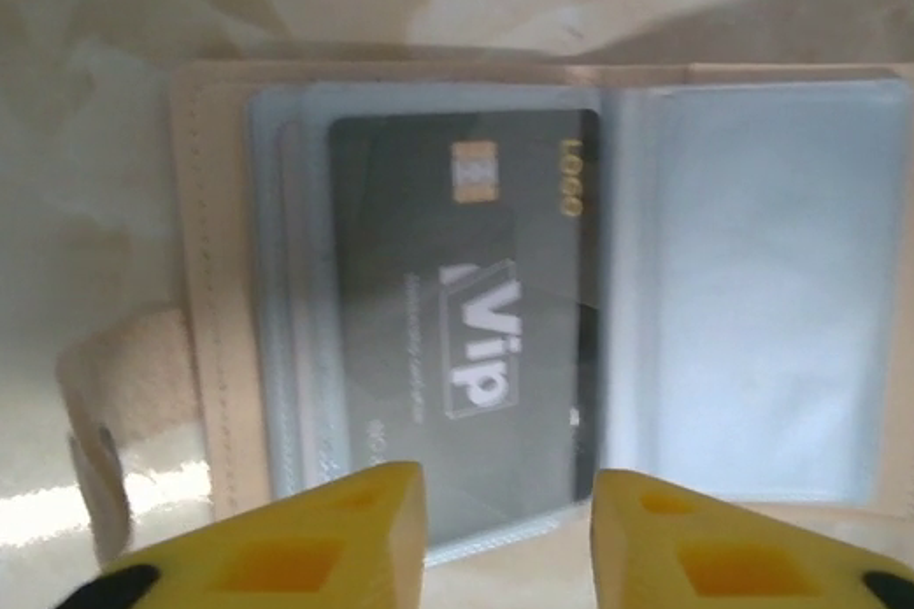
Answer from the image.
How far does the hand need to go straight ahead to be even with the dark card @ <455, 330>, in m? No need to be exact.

Approx. 0.05m.

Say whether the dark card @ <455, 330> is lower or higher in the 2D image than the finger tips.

The dark card @ <455, 330> is higher in the 2D image.

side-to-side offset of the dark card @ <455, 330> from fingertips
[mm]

11mm left to line up with the dark card @ <455, 330>.

